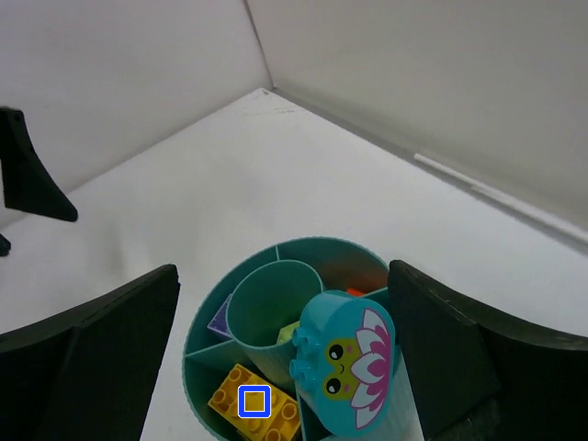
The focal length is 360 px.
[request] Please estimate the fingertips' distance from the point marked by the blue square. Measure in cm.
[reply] 12 centimeters
